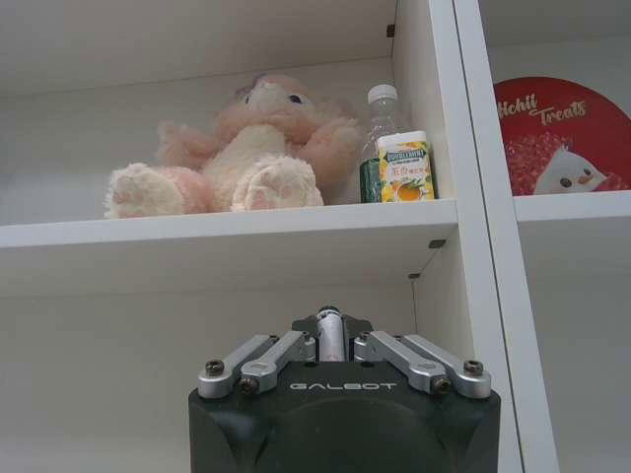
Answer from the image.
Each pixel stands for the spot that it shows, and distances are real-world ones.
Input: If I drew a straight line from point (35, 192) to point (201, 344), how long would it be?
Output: Measured point to point, point (35, 192) and point (201, 344) are 36.6 centimetres apart.
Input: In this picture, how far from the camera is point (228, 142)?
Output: Point (228, 142) lies at roughly 47.1 centimetres from the camera.
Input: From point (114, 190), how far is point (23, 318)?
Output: The real-world distance between point (114, 190) and point (23, 318) is approximately 35.8 centimetres.
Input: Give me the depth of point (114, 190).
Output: The estimated depth of point (114, 190) from the camera is 32.2 centimetres.
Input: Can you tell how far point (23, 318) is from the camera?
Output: Point (23, 318) appears at a camera distance of 53.9 centimetres.
